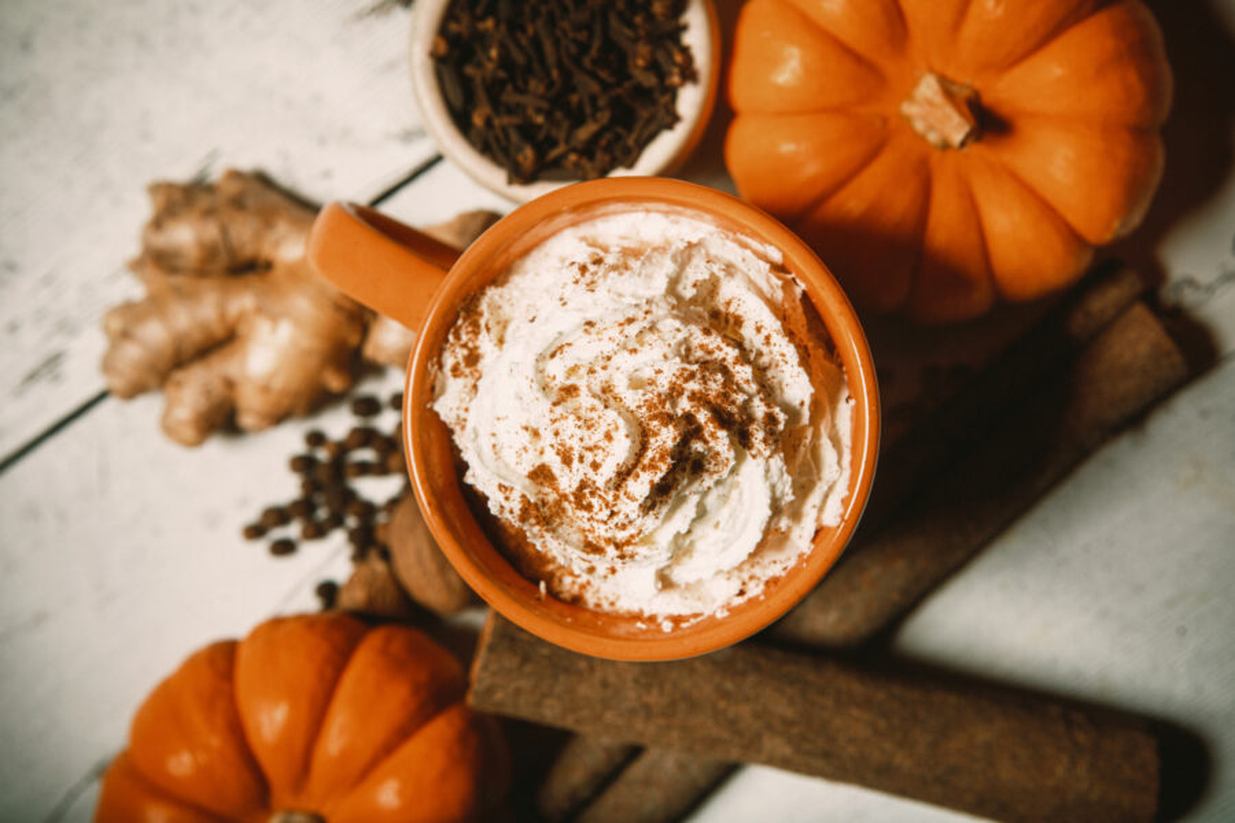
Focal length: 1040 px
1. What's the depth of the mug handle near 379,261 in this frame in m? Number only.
0.195
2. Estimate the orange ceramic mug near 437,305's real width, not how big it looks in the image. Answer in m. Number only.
0.083
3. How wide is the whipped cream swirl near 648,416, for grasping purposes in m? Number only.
0.072
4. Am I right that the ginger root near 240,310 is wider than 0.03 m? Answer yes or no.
yes
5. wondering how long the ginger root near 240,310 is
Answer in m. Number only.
0.103
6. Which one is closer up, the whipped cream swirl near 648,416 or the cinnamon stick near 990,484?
whipped cream swirl
